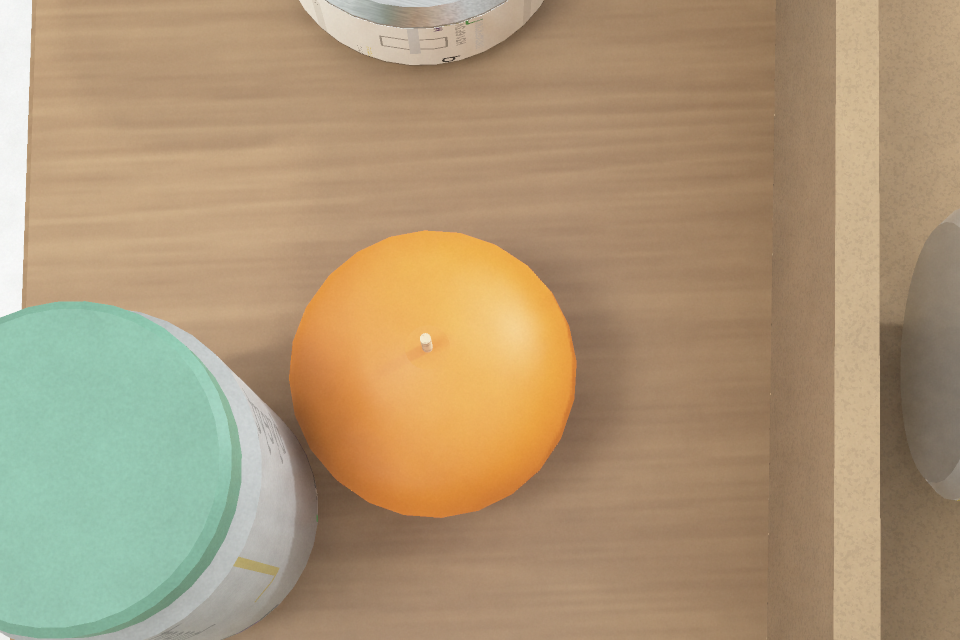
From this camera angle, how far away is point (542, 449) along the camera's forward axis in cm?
34.0

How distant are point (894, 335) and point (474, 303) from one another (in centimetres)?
13.3

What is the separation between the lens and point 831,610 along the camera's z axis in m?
0.304

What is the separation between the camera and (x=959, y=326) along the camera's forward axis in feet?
1.095

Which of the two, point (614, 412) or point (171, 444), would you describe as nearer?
point (171, 444)

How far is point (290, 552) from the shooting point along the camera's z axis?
34.0 cm

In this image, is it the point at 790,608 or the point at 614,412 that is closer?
the point at 790,608

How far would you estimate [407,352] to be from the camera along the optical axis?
12.70 inches

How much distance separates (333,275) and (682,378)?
10.7 centimetres

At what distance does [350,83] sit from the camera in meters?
0.409

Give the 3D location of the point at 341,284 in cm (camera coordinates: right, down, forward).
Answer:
(-3.4, -0.9, 33.7)

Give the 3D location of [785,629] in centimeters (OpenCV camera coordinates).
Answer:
(7.8, 7.9, 35.0)

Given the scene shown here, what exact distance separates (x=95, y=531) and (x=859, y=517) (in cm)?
16.3

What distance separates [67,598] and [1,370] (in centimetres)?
4.6

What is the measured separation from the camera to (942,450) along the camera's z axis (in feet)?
1.120

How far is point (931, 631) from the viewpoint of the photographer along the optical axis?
37.1cm
